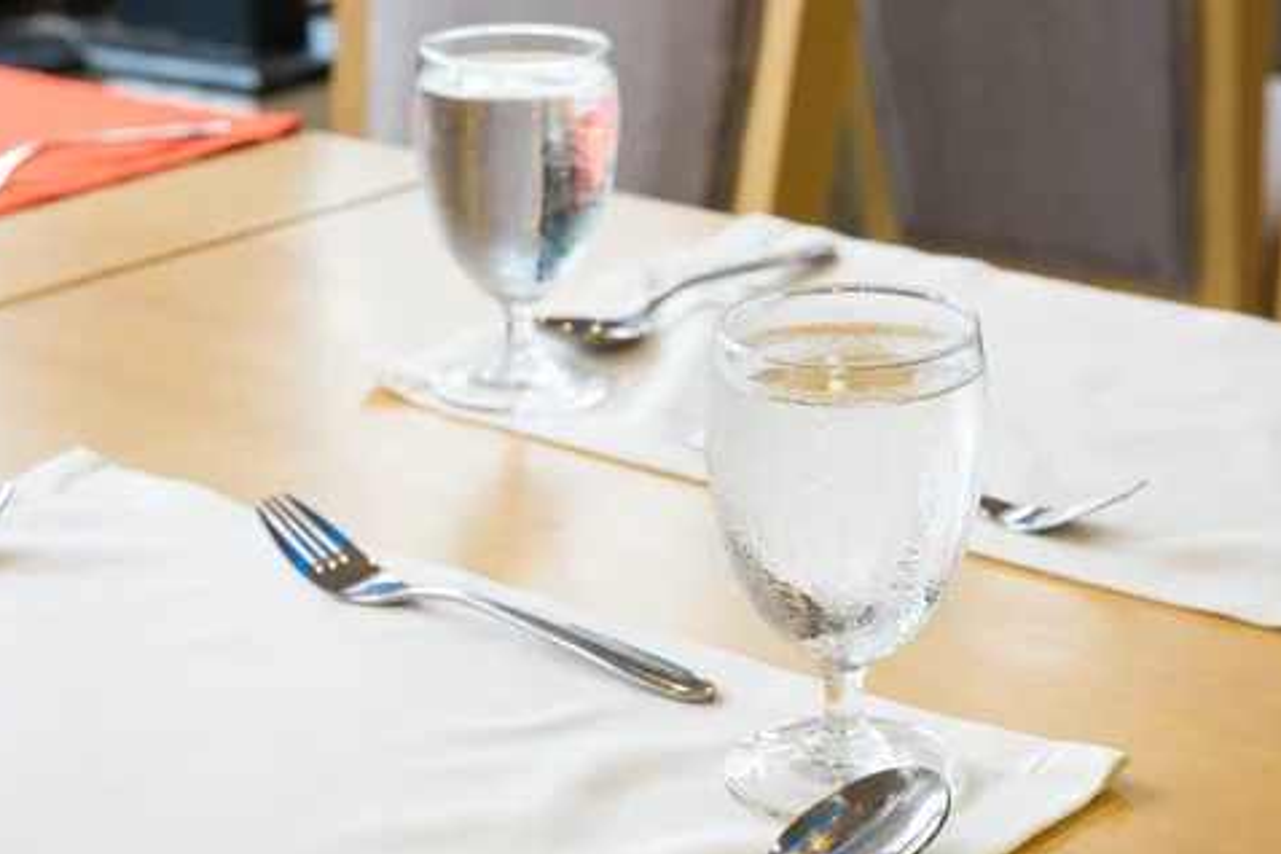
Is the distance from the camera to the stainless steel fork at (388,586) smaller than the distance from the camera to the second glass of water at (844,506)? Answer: no
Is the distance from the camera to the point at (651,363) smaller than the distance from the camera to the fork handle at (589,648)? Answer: no
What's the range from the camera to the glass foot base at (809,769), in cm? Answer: 98.4 centimetres
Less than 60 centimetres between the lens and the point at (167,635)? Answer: no
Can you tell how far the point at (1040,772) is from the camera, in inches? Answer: 39.0 inches
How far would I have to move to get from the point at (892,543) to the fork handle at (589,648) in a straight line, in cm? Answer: 14.0 centimetres
